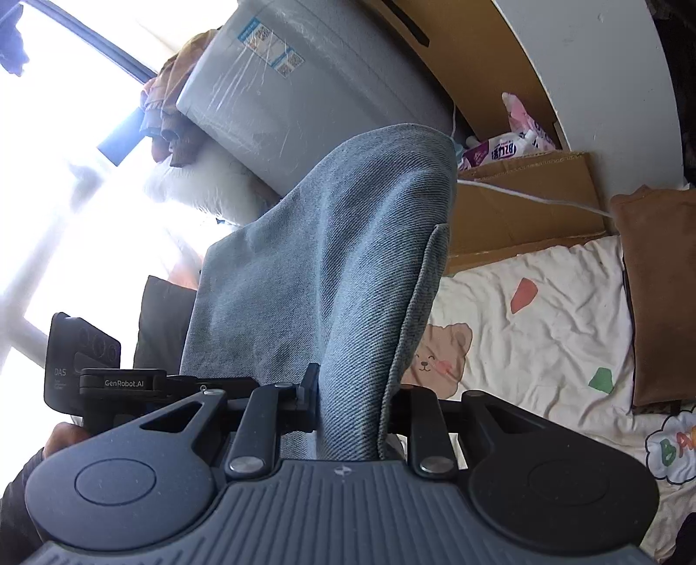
How big is the depth gap between point (174, 131) and point (406, 351)?
A) 238.1 cm
B) 68.5 cm
C) 444.1 cm
D) 127.7 cm
Answer:
B
does the camera sit more than 20 cm from point (459, 427)
A) Yes
B) No
Answer:
B
What's the distance to point (466, 307) from the camera position?
A) 102.7 cm
B) 69.0 cm
Answer:
B
